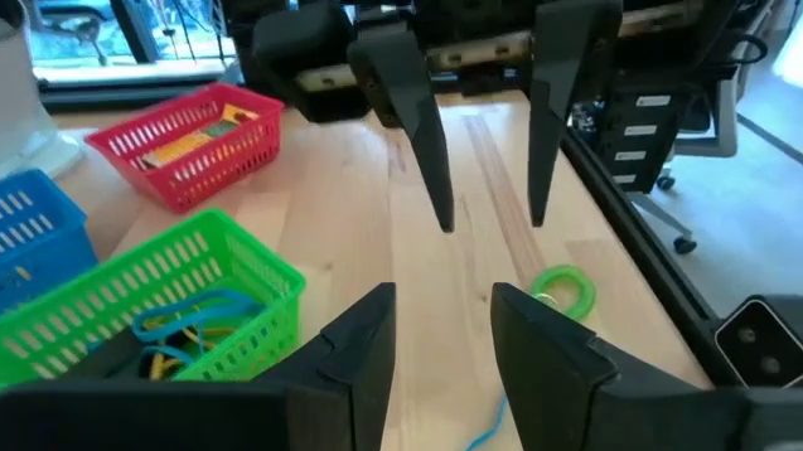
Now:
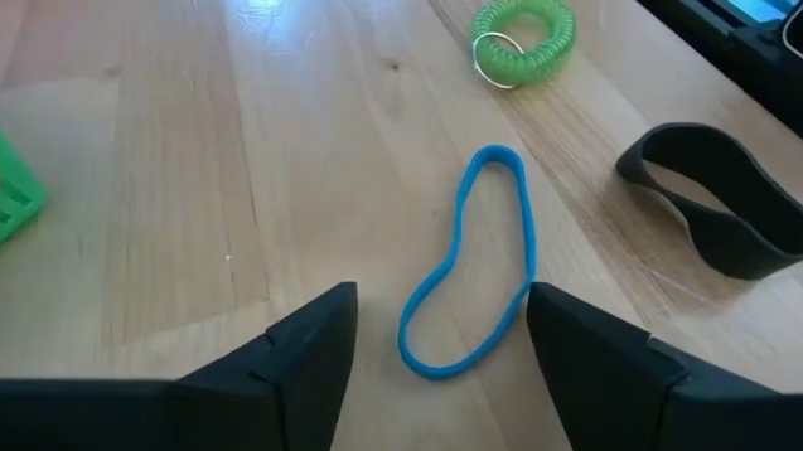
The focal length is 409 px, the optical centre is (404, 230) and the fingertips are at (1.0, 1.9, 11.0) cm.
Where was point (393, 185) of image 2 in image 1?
[471, 378]
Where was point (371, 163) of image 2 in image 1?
[461, 361]
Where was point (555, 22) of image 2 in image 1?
[584, 288]
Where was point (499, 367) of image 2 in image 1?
out of view
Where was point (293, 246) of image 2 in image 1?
[414, 397]
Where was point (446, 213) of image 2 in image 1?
[498, 399]
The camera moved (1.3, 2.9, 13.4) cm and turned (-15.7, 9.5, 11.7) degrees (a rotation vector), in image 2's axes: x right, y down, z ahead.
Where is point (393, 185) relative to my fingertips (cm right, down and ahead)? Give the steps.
In image 1: (471, 378)
Lens distortion: small
Without the rotation = (471, 378) rotated by (15.7, -9.5, -11.7) degrees = (416, 251)
Shift in y = 251 - 185 = 66 px
Pixels from centre = 251 - 230 = 21 px
Depth = (focal length * move down - pixels from centre * move ahead) / shift = (409 * 2.9 - 21 * 13.4) / 66 = (1186.1 - 281.4) / 66 = 904.7 / 66 = 13.7 cm
Right of the camera = (x - centre x) * depth / focal length = (393 - 404) * 13.7 / 409 = -0.4 cm
Down from the camera = (y - centre y) * depth / focal length = (185 - 230) * 13.7 / 409 = -1.5 cm
From the fingertips = (right, down, depth) - fingertips = (-0.4, -1.5, 13.7) - (1.0, 1.9, 11.0) = (-1.4, -3.4, 2.7) cm
Between the fingers? no
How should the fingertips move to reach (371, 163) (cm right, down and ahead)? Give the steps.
In image 1: (461, 361)
Lens distortion: small
Without the rotation = (461, 361) rotated by (15.7, -9.5, -11.7) degrees = (405, 238)
Shift in y = 238 - 163 = 75 px
Pixels from centre = 238 - 230 = 8 px
Depth = (focal length * move down - pixels from centre * move ahead) / shift = (409 * 2.9 - 8 * 13.4) / 75 = (1186.1 - 107.2) / 75 = 1078.9 / 75 = 14.4 cm
Right of the camera = (x - centre x) * depth / focal length = (371 - 404) * 14.4 / 409 = -1.2 cm
Down from the camera = (y - centre y) * depth / focal length = (163 - 230) * 14.4 / 409 = -2.4 cm
From the fingertips = (right, down, depth) - fingertips = (-1.2, -2.4, 14.4) - (1.0, 1.9, 11.0) = (-2.2, -4.3, 3.4) cm
Between the fingers? no
